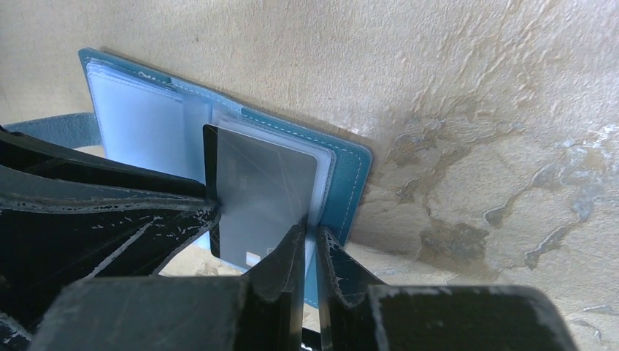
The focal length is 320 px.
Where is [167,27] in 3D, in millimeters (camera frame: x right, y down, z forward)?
(-66, -68, 140)

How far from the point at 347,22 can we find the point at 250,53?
0.141 ft

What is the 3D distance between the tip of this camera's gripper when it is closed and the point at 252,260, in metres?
0.045

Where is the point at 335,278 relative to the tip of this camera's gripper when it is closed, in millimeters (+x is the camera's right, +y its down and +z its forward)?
(7, -1, -66)

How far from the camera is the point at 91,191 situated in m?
0.107

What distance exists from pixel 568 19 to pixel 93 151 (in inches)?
9.85

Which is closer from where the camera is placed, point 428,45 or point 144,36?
point 428,45

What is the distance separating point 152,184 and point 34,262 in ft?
0.162

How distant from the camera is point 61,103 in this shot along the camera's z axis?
205mm

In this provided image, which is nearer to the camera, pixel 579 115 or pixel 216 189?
pixel 579 115

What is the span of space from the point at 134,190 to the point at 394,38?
0.361 feet

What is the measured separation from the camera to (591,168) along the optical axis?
0.095 meters

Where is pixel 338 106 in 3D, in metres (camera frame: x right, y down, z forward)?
(0.009, -0.028, 0.122)

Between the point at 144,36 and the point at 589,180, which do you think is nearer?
the point at 589,180

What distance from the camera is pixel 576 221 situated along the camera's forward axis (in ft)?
0.339

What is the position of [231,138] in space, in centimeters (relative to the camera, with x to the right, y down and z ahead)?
(-3.7, -1.8, 14.1)

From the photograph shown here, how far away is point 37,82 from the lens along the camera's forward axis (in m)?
0.206

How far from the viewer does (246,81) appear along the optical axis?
135 mm

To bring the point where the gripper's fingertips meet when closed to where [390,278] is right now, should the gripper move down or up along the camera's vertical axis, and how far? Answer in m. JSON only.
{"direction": "down", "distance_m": 0.020}

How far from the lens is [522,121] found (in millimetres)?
97

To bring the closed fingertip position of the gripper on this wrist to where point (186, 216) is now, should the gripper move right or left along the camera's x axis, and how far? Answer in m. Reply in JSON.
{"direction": "left", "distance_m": 0.056}

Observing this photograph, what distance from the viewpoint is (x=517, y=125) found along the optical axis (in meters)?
0.098

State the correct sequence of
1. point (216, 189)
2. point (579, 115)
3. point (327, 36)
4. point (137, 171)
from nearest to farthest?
point (579, 115)
point (327, 36)
point (137, 171)
point (216, 189)

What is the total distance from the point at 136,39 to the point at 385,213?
14.3 centimetres

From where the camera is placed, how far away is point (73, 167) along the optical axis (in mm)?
115

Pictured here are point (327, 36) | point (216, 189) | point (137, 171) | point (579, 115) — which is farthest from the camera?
point (216, 189)

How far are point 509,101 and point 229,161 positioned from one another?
0.371 feet
